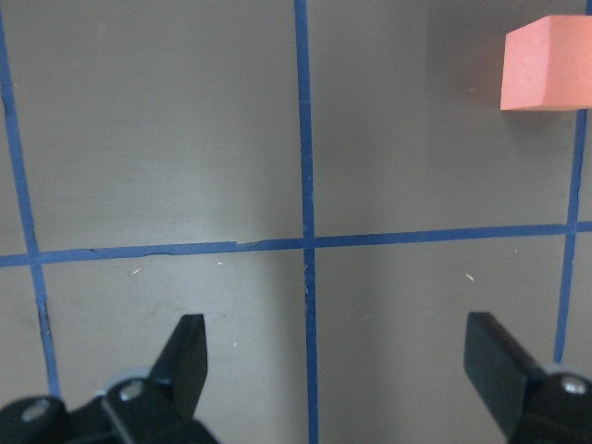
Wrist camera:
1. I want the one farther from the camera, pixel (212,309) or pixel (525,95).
pixel (212,309)
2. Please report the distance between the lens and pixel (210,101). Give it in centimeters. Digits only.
35.5
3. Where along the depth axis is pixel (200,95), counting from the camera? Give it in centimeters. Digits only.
35.4
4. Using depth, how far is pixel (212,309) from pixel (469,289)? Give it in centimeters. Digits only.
23.7
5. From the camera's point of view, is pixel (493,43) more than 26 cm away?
yep
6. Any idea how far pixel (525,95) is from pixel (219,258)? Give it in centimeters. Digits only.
28.2
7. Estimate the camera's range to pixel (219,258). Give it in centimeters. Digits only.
38.3
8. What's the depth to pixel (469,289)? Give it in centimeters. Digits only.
40.1
